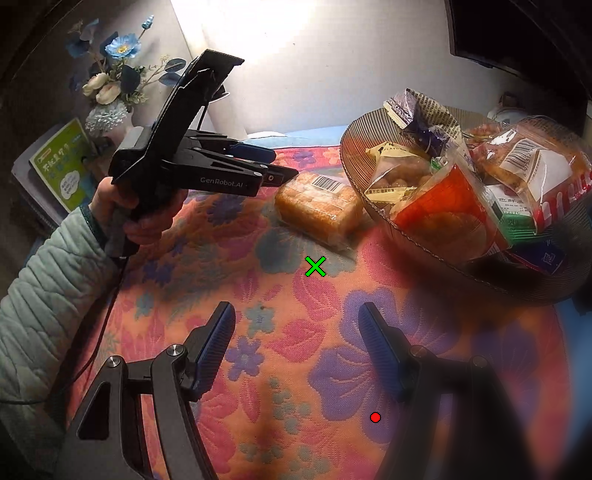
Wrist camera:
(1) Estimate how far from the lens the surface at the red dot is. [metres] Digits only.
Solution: 0.107
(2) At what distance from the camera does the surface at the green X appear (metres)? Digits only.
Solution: 0.192
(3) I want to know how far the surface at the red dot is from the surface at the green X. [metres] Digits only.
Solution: 0.129
